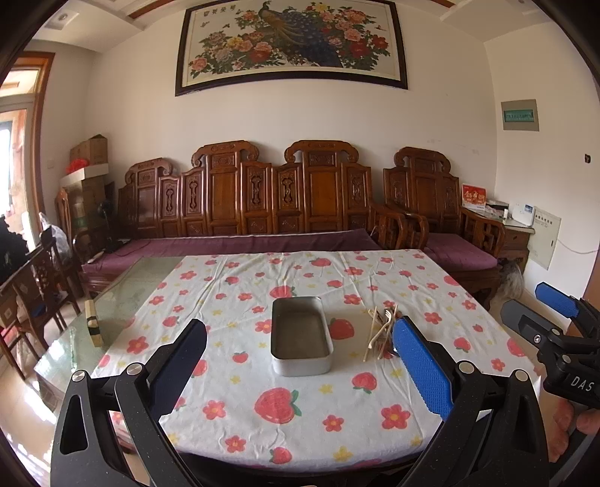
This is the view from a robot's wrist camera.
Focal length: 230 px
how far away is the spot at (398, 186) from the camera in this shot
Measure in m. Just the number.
1.53

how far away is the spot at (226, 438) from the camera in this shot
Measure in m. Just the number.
0.27

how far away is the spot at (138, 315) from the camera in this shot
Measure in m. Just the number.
0.56

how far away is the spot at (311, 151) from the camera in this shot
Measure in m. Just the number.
1.48

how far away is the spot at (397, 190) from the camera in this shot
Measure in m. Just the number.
1.53

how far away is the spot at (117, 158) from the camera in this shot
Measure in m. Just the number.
1.46

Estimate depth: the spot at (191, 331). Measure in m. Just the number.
0.10

